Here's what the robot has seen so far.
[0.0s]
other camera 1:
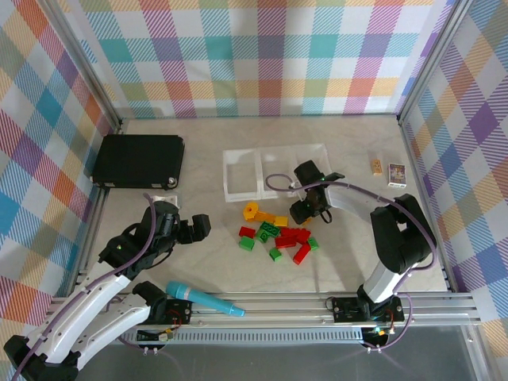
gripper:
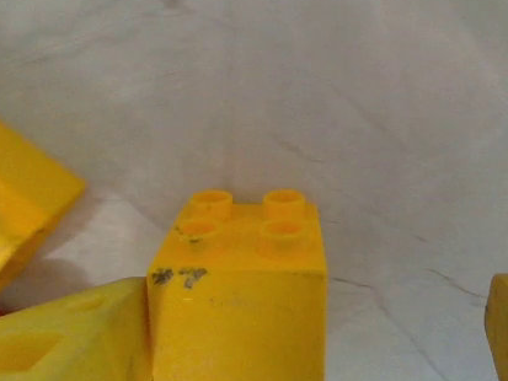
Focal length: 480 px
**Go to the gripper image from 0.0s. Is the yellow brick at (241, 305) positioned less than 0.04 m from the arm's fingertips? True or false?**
true

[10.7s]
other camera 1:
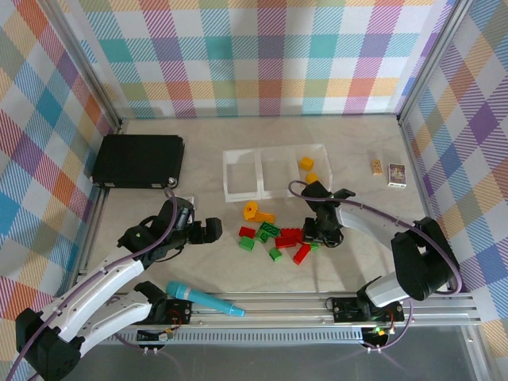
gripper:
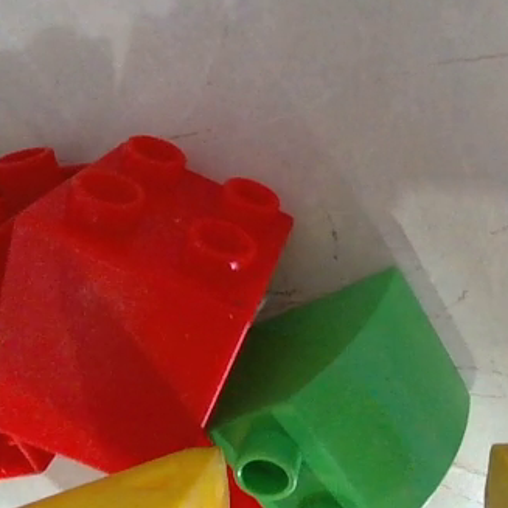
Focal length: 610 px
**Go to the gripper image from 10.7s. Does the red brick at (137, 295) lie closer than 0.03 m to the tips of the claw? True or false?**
false

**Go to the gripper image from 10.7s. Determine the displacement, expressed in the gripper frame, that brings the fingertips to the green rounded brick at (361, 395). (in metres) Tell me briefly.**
That's 0.001 m to the right, 0.012 m up and 0.005 m forward.

